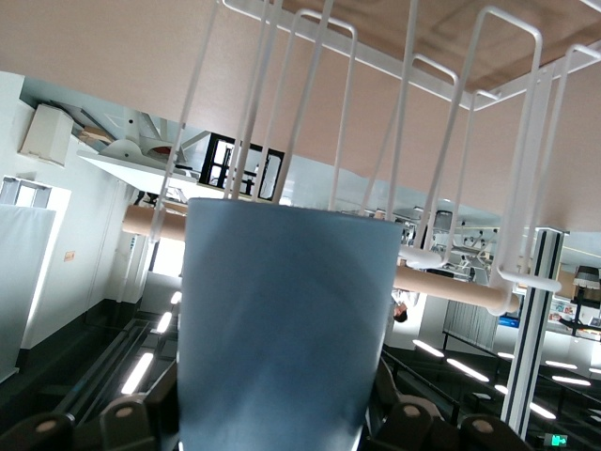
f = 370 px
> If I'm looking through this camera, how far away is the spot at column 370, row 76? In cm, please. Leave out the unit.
32.2
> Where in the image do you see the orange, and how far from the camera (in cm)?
not in this picture
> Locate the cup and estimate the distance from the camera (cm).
column 283, row 329, 10.0 centimetres
